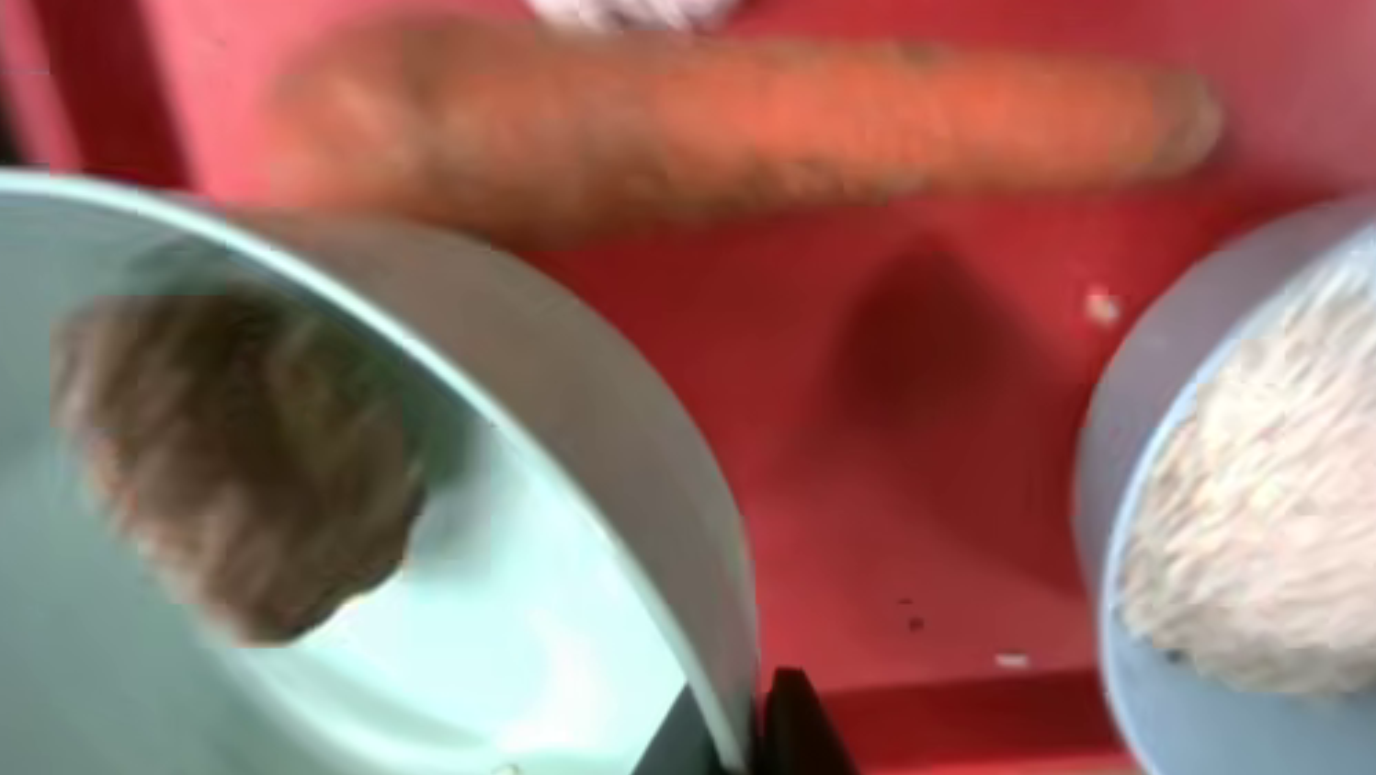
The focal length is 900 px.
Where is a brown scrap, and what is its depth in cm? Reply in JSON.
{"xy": [235, 461], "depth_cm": 10.7}
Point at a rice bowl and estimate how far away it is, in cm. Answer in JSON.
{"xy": [1366, 533], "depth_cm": 16.4}
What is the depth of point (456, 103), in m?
0.118
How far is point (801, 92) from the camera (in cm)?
12.9
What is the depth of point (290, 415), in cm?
11.0
